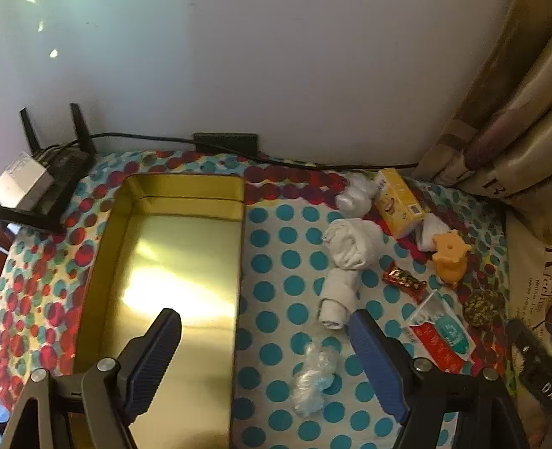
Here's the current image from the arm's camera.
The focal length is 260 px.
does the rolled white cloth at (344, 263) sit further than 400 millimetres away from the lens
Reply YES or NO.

NO

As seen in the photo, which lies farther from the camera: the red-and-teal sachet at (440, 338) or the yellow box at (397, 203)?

the yellow box

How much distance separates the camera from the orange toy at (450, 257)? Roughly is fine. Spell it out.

two hundred sixty-two millimetres

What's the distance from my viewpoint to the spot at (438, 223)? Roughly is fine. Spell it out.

three hundred eight millimetres

